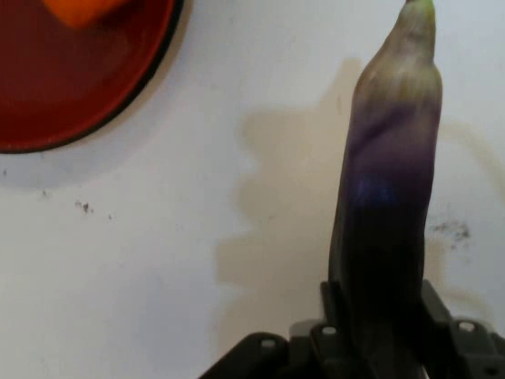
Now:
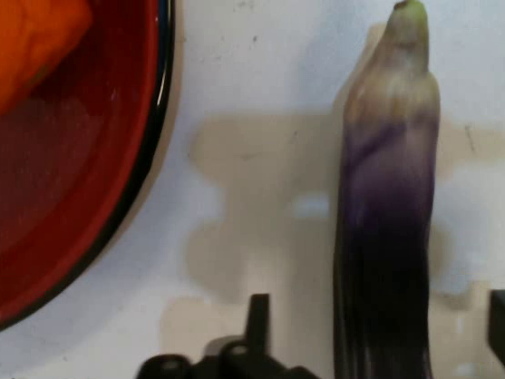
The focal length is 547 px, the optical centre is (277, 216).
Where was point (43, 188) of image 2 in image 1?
[92, 76]
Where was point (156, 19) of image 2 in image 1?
out of view
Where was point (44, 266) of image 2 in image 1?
[83, 118]
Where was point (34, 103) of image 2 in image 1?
[98, 26]
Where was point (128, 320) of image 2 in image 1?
[122, 171]
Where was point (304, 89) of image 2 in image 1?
[252, 54]
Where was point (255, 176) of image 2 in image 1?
[214, 99]
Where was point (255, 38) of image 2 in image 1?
[230, 19]
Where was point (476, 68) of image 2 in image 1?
[347, 65]
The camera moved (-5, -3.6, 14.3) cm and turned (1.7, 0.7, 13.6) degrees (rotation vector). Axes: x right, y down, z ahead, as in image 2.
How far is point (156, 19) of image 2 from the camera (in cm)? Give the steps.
Same point in image 1: out of view, so can't triangulate
Depth ≈ 15.6 cm
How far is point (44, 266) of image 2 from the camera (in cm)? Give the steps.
Same point in image 1: (83, 118)
Lens distortion: small
Corrected for the turn = (83, 118) rotated by (-1.7, -0.7, -13.6) degrees = (60, 183)
Parallax in y = 183 - 266 = -83 px
Pixels from centre = 183 - 216 = -33 px
Depth = (focal length × move down - pixels from centre × move ahead) / parallax = (547 × (-3.6) - (-33) × 14.3) / (-83) = (-1969.2 - (-471.9)) / (-83) = -1497.3 / (-83) = 18.0 cm
